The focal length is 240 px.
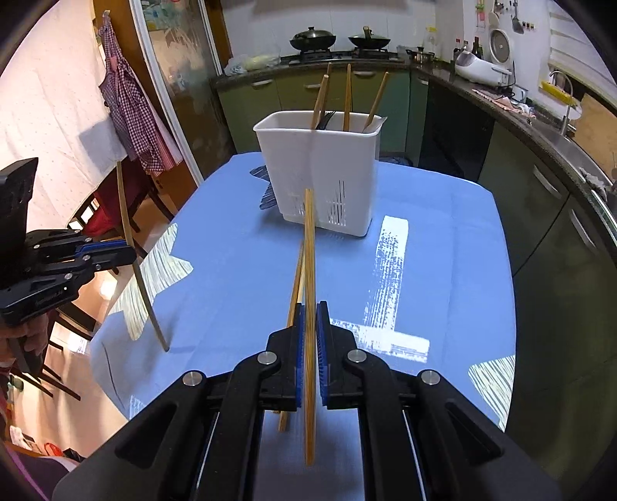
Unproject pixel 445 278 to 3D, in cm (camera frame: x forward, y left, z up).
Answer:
(27.3, -18.2, -3.2)

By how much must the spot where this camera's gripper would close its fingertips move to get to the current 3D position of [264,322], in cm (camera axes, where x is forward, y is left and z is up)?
(14.6, 5.1, -4.5)

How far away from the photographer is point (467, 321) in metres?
0.232

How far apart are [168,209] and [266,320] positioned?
1.646 metres

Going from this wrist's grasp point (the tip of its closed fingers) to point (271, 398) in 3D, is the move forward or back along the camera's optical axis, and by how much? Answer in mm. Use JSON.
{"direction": "back", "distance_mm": 62}

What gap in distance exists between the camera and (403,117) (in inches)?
54.80

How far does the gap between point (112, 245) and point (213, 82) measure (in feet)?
5.413

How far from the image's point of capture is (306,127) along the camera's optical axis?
0.280 metres

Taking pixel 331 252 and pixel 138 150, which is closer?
pixel 331 252

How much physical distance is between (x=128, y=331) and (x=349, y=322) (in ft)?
1.098

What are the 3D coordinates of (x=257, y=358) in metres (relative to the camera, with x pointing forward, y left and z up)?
(0.081, 0.018, -0.039)

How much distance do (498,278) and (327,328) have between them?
12.07 inches

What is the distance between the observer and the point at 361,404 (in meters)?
0.065

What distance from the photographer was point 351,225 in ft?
1.050

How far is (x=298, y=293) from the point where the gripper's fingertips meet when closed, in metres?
0.156

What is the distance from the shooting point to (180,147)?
3.268 ft

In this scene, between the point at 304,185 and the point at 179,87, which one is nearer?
the point at 304,185

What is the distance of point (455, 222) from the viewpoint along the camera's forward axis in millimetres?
327

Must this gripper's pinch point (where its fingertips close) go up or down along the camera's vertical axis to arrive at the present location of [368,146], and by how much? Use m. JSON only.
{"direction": "up", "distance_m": 0.145}

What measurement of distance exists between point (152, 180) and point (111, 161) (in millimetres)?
513

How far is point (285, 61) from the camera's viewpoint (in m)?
1.312

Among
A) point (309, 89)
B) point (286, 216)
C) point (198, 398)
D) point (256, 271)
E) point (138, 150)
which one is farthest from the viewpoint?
point (309, 89)

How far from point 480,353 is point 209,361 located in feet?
1.066

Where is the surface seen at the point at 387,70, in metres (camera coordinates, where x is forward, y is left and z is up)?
(1.114, -0.517, 1.177)

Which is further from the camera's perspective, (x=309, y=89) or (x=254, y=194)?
(x=309, y=89)

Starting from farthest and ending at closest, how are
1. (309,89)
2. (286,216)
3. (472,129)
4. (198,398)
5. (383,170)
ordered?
(309,89), (472,129), (383,170), (286,216), (198,398)

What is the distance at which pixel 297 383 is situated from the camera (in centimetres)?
7.5
